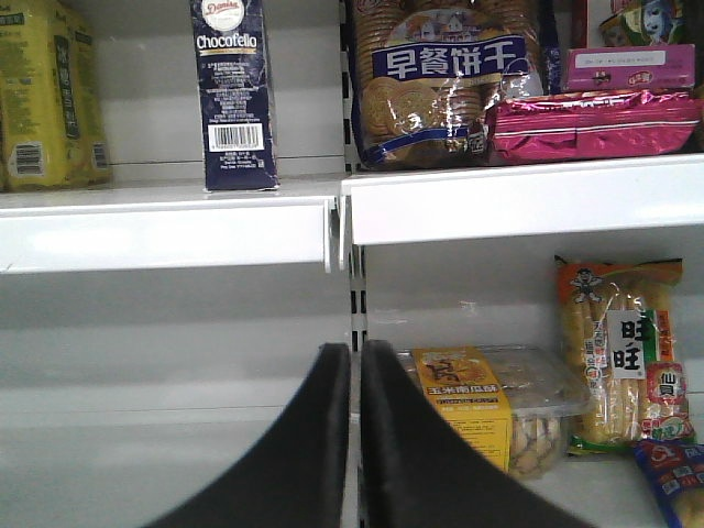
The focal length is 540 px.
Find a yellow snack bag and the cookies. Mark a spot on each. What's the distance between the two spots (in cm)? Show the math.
Yellow snack bag: pixel (623, 353), depth ≈ 56.3 cm
Cookies: pixel (233, 95), depth ≈ 31.7 cm
Offset across the image ≈ 40.0 cm
Depth offset = 56.3 - 31.7 = 24.6 cm
Straight-line distance = sqrt(offset across the image^2 + depth offset^2) = sqrt(40.0^2 + 24.6^2) = 47.0 cm
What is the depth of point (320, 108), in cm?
60.2
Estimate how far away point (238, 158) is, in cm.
32.5
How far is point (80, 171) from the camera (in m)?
0.528
